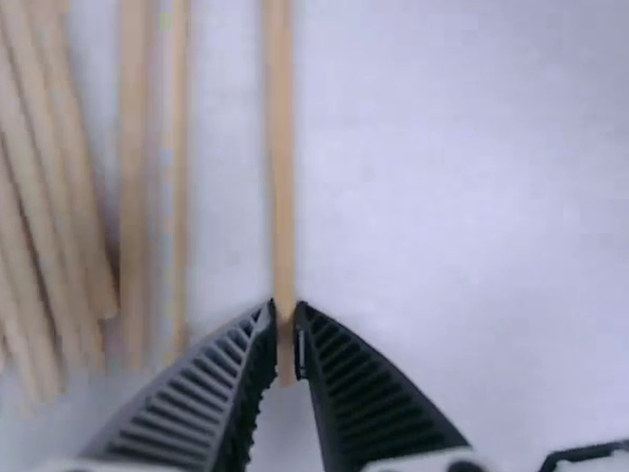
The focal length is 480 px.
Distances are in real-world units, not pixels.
[INFO] d(point (17, 126), point (220, 440)): 78 millimeters
[INFO] Distance (point (624, 81), point (591, 161)): 18 millimeters
[INFO] point (468, 376) distance to camera: 134 millimeters
[INFO] sensor-to-point (244, 246) distance: 121 millimeters
[INFO] estimated depth of point (220, 440): 87 millimeters
[INFO] depth reading for point (153, 208): 115 millimeters
[INFO] distance from camera to point (17, 126): 102 millimeters
[INFO] depth to point (624, 81): 103 millimeters
